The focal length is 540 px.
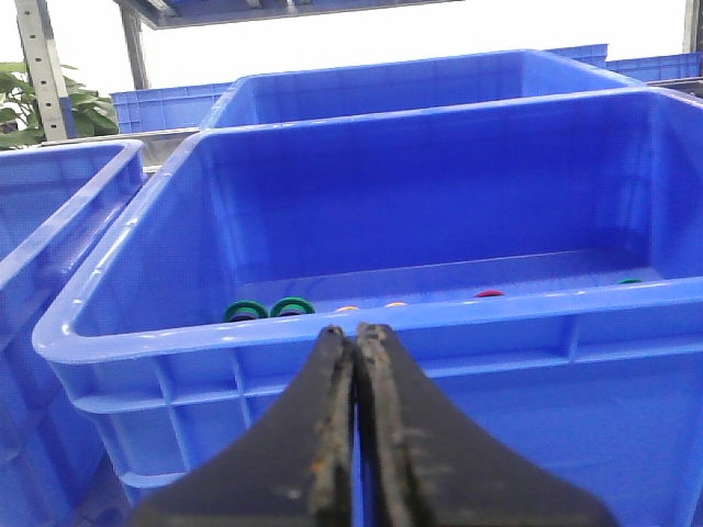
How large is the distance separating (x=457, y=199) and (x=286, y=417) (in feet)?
1.505

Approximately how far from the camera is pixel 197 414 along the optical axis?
22.1 cm

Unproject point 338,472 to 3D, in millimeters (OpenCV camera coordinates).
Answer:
(-2, 29, 68)

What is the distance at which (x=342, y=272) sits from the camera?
54.8cm

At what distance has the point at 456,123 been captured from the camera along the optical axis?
486 millimetres

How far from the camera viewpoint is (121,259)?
0.282m

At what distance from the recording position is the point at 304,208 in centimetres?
51.4

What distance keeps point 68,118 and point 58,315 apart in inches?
50.54

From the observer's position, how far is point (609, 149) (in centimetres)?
50.5

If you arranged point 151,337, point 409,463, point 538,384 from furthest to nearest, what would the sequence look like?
point 538,384 → point 151,337 → point 409,463

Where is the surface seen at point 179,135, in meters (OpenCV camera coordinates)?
(-0.356, -0.213, 1.113)

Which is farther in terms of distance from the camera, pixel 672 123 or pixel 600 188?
pixel 600 188

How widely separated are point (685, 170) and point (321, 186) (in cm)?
31.0

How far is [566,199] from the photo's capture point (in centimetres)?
52.6

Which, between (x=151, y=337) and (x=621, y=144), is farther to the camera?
(x=621, y=144)

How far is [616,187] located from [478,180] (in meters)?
0.135

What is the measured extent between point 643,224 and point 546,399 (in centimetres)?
35.5

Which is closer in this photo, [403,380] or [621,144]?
[403,380]

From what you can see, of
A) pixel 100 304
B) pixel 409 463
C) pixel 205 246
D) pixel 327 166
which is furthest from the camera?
pixel 327 166

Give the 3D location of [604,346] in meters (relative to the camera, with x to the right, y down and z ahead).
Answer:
(0.102, 0.043, 0.219)

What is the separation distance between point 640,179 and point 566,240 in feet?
0.288

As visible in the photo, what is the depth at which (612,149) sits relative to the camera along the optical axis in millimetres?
505

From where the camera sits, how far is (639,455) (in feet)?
0.830
